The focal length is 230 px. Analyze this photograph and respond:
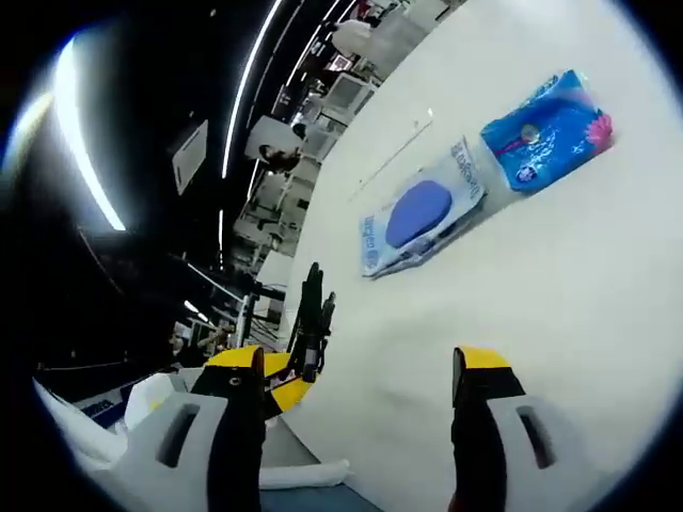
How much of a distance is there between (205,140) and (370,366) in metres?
4.04

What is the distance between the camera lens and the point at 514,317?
13.1 centimetres

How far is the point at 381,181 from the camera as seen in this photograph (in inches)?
16.76

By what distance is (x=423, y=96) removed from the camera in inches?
15.32

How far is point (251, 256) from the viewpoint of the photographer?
17.764ft

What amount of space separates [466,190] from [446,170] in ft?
0.15

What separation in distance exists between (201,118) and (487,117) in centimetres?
404.3

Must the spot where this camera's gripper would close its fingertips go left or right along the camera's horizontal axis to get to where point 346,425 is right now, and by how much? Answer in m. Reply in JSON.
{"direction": "left", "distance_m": 0.021}

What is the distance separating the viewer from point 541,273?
12.2cm

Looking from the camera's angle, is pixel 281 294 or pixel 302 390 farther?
pixel 281 294

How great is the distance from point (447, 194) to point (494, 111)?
0.14m

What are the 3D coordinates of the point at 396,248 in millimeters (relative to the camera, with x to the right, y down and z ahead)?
(56, -1, 289)

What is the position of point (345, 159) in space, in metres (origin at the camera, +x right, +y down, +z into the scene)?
(-0.029, -0.317, 0.756)

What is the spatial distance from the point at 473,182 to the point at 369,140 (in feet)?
1.58

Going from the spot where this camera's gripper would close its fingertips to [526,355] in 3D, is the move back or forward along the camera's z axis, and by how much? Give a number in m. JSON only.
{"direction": "back", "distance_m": 0.018}

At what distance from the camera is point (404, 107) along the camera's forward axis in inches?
17.91

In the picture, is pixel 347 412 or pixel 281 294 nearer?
pixel 347 412

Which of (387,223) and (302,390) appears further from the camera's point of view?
(387,223)

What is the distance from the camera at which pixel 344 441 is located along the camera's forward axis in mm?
232

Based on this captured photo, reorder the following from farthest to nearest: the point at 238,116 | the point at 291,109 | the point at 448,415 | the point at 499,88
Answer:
the point at 238,116 > the point at 291,109 > the point at 499,88 > the point at 448,415

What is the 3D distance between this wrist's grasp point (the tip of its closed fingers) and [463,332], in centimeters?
9.5

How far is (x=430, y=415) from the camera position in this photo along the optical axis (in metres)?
0.15

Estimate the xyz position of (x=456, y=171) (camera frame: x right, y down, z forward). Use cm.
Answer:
(11.1, -8.4, 21.5)

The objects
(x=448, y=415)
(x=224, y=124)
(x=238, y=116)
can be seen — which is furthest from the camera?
(x=238, y=116)

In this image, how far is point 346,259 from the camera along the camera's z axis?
0.44 metres

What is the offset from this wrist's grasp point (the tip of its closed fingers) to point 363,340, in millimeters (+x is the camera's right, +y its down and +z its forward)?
(3, 73, 167)

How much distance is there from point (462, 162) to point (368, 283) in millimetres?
216
